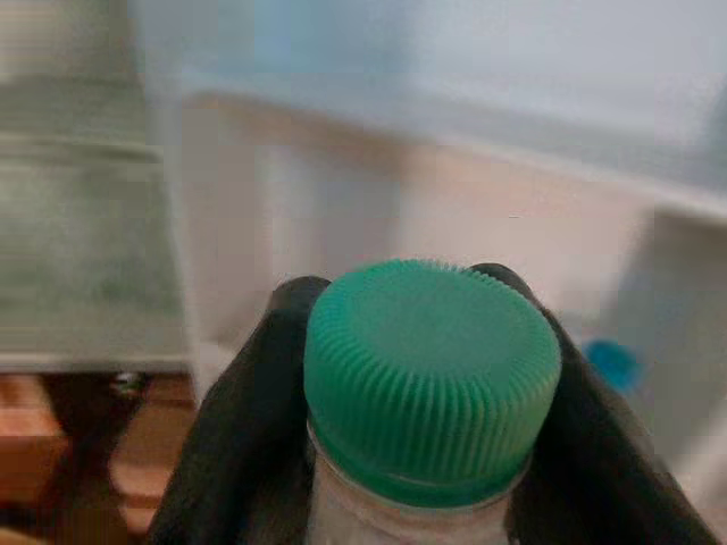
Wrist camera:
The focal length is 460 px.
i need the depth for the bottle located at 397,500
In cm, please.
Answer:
5.8cm
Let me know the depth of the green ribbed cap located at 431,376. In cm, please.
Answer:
5.6cm
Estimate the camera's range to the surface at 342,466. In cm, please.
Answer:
5.9cm
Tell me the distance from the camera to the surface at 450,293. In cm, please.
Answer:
6.8cm
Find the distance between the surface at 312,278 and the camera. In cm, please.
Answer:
7.9cm
